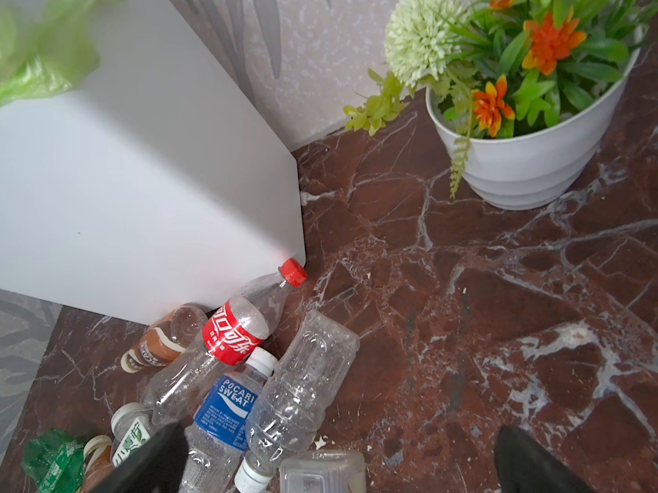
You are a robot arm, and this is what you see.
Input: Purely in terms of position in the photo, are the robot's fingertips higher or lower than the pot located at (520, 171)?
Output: Lower.
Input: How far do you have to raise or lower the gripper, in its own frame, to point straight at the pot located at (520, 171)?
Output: 1.5 in up.
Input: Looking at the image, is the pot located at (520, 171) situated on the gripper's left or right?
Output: Right.
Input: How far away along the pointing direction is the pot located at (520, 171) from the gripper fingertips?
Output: 6.7 in.
